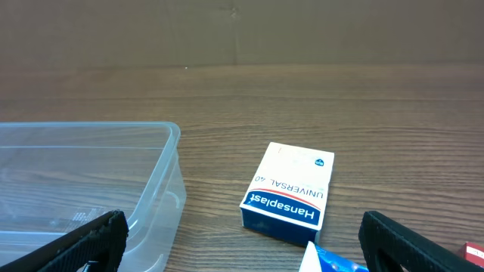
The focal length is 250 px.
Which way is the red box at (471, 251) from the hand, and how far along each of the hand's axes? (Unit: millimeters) To get to the red box at (471, 251): 188mm right, 98mm down and 71mm forward.
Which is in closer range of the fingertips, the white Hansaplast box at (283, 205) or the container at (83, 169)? The answer is the white Hansaplast box.
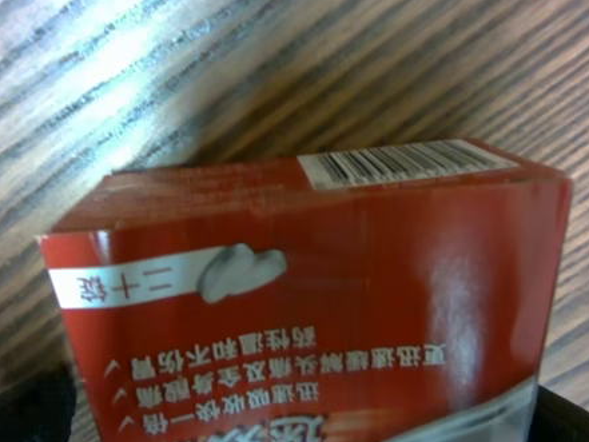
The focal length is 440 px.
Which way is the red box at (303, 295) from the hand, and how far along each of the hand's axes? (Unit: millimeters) To get to the red box: 5mm right, 38mm up and 19mm back.
